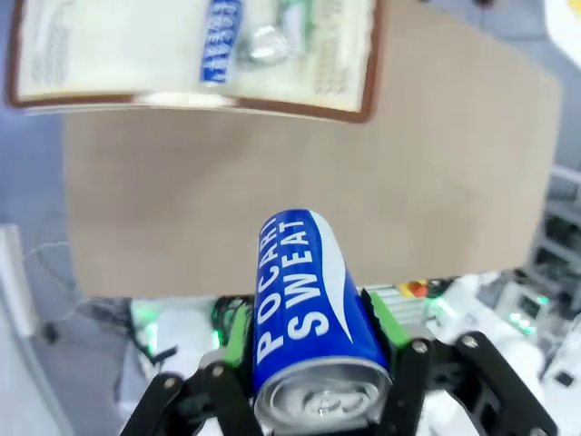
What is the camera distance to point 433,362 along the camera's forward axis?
0.093 metres

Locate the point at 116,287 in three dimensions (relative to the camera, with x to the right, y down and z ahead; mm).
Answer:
(-313, 113, 528)

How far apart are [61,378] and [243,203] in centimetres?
184.4

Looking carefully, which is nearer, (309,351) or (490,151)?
(309,351)

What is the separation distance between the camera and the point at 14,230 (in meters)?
1.189

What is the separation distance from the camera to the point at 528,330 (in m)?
2.205

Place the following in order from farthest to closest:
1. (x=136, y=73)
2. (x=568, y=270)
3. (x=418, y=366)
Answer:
(x=568, y=270)
(x=136, y=73)
(x=418, y=366)

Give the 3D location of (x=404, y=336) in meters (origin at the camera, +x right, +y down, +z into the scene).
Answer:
(0.040, 0.040, 0.109)

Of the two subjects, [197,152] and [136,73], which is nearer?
[136,73]

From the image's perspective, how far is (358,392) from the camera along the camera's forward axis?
9.9cm

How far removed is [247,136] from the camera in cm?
50.4

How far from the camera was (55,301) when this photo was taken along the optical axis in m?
1.335

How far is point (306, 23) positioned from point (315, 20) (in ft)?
0.067

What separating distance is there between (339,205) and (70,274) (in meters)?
1.390

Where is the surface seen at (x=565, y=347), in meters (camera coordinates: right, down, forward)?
(1.847, 0.831, 1.552)

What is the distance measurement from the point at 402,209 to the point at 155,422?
24.81 inches

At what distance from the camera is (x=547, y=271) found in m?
2.137

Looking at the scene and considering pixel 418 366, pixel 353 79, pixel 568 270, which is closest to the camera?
pixel 418 366

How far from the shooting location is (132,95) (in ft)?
0.858

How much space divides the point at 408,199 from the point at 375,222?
0.084 meters

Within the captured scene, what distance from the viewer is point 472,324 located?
0.850 m

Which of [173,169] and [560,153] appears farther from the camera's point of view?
[560,153]

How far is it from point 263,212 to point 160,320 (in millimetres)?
370
